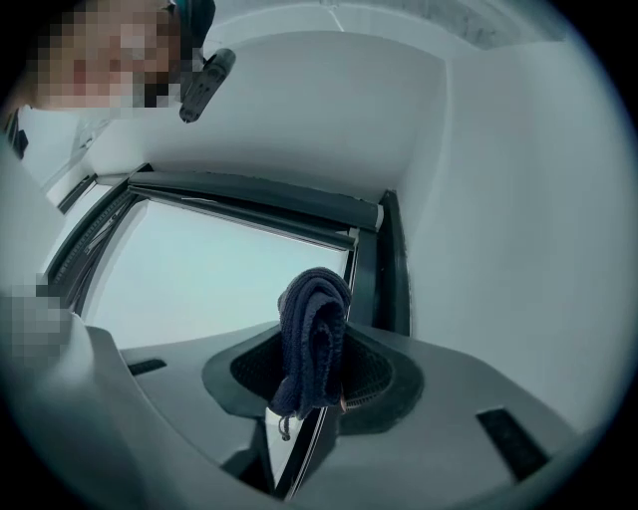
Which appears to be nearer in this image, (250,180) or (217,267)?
(250,180)

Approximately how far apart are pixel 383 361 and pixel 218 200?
1.145ft

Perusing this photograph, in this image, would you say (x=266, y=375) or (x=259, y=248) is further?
(x=259, y=248)

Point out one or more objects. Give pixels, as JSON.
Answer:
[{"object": "folded cloth", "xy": [313, 333]}]

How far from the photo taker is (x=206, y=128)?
0.260 meters

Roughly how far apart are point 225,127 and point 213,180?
13.8 cm

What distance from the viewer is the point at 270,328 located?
0.089 metres

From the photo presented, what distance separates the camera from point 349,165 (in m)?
0.283

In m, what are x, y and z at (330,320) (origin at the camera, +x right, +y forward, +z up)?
(0.007, 0.092, -0.044)

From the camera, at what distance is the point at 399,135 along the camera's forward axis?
212 millimetres

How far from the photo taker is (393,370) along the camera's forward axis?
0.051m

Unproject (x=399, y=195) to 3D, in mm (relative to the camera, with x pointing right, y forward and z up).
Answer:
(162, 273, 114)

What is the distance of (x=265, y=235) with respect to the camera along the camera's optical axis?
0.355 metres

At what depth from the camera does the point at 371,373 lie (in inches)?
2.63

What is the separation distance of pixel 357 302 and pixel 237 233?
0.325m

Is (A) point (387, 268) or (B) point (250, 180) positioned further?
(B) point (250, 180)

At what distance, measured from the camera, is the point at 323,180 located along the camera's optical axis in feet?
1.057

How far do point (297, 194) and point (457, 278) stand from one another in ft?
0.825
